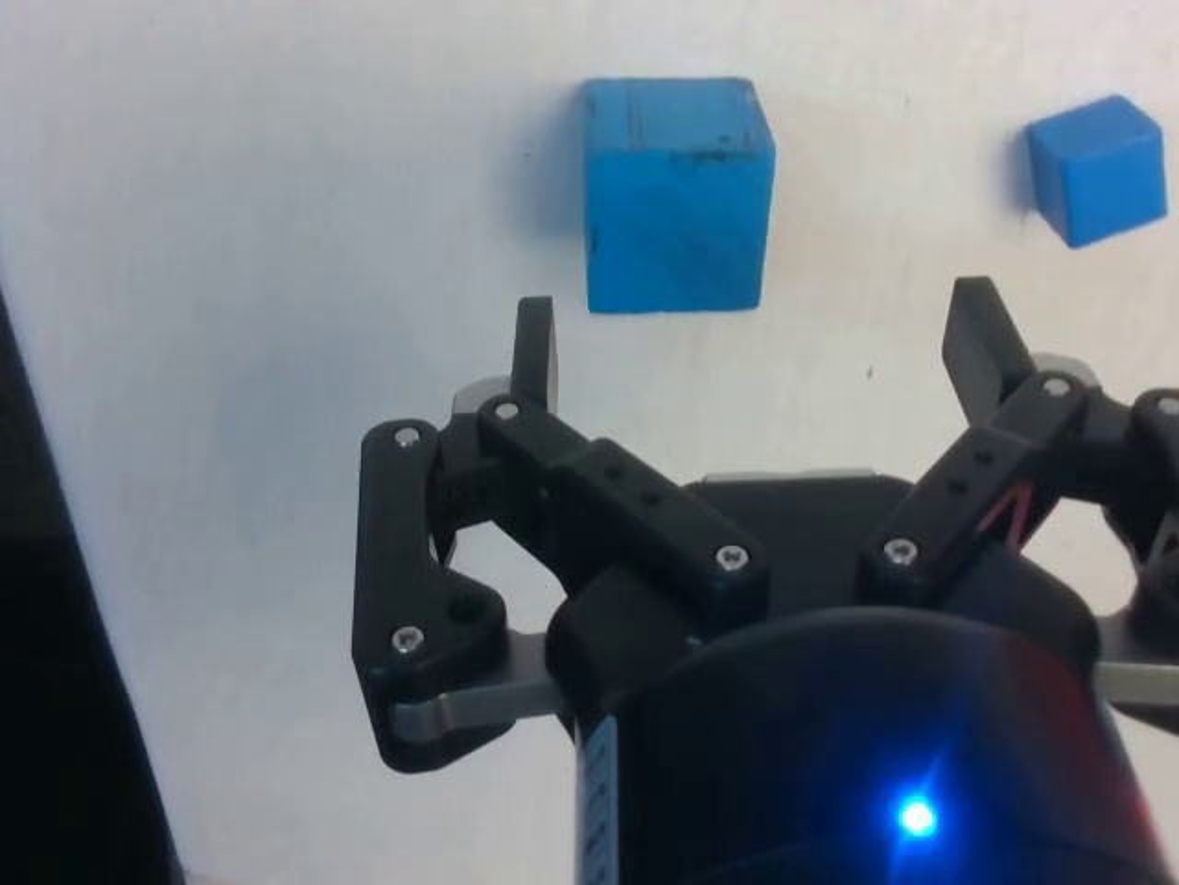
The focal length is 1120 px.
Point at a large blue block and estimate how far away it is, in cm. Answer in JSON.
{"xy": [675, 192], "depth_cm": 30.0}
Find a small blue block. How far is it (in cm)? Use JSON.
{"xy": [1095, 172], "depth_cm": 32.6}
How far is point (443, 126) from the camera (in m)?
0.344
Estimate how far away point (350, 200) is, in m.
0.358
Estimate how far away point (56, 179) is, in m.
0.353
